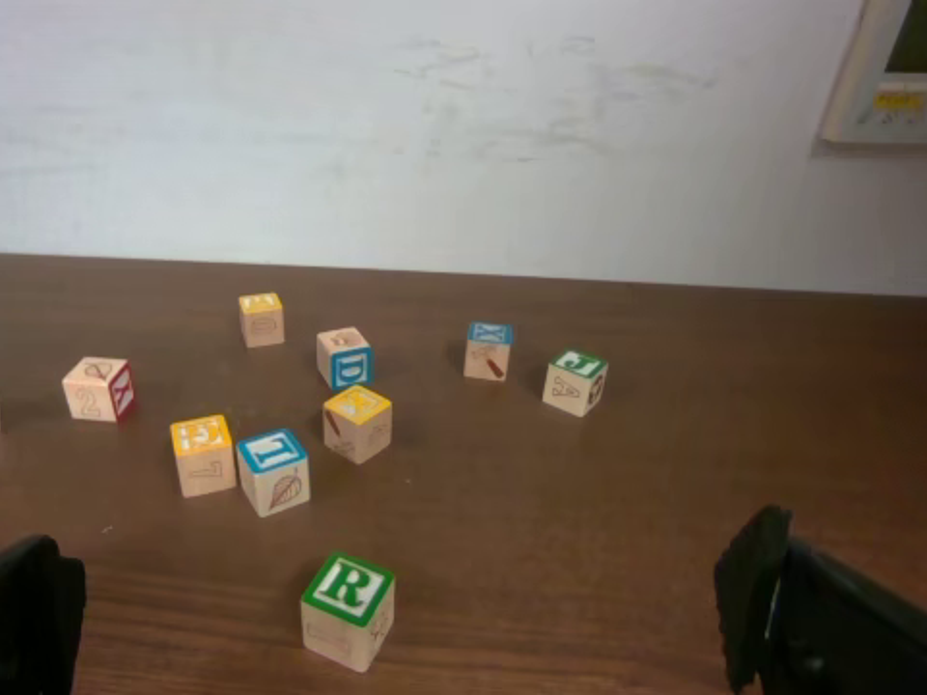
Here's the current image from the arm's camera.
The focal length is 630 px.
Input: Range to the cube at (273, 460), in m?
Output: 0.328 meters
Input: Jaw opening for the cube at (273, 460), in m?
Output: 0.036 meters
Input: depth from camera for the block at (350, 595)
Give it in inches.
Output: 10.1 inches
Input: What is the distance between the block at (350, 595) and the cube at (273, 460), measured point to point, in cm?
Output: 9.4 centimeters
